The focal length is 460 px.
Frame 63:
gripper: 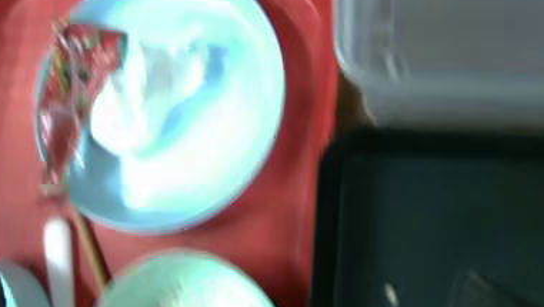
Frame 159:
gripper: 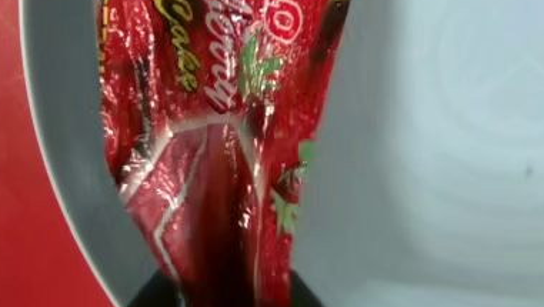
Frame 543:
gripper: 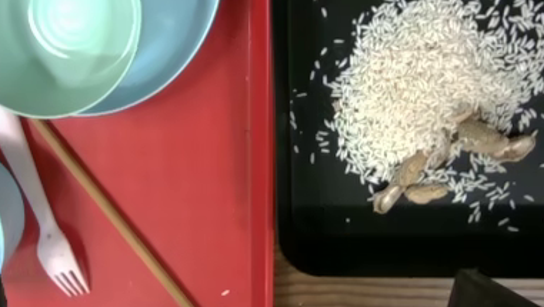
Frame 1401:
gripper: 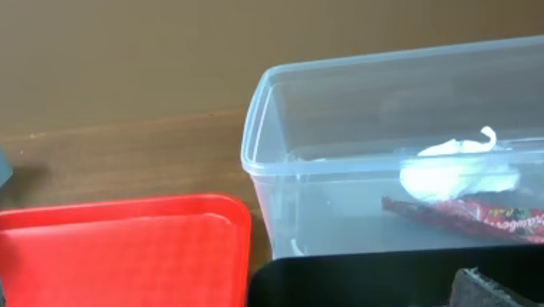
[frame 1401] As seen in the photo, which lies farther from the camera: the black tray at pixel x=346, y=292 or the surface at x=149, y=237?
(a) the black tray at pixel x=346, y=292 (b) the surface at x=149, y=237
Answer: b
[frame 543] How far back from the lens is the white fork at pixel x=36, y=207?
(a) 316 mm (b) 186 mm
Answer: a
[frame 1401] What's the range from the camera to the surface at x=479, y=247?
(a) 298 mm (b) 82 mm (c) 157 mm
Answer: a
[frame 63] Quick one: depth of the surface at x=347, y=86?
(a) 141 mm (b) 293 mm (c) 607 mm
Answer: b
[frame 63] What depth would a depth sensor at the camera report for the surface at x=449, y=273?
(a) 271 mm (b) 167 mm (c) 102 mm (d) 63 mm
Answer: a
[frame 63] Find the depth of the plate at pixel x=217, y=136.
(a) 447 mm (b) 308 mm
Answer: b
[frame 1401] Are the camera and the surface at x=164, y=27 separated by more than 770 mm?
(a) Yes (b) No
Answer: b
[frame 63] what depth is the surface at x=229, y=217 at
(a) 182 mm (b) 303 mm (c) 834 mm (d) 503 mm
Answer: b
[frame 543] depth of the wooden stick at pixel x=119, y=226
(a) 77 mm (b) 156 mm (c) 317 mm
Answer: c
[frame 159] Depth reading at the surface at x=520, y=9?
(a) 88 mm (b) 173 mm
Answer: a
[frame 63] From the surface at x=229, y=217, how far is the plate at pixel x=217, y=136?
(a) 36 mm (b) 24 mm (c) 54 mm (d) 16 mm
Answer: c
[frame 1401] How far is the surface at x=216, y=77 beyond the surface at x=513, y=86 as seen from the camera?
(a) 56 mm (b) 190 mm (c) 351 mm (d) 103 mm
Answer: b
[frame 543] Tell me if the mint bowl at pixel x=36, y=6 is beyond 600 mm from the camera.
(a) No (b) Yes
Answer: a
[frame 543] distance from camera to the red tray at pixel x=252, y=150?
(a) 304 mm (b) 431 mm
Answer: a
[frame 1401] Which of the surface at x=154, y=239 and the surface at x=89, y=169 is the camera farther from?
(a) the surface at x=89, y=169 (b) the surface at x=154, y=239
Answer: a
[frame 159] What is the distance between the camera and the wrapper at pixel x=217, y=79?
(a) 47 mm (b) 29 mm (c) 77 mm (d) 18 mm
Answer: c
